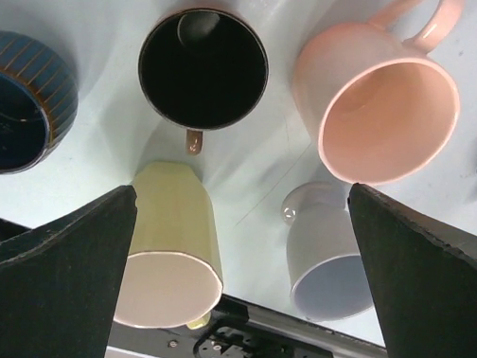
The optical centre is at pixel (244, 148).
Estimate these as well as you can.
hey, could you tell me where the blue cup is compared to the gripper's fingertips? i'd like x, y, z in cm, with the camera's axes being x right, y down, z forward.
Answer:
(-16.9, -5.6, 11.3)
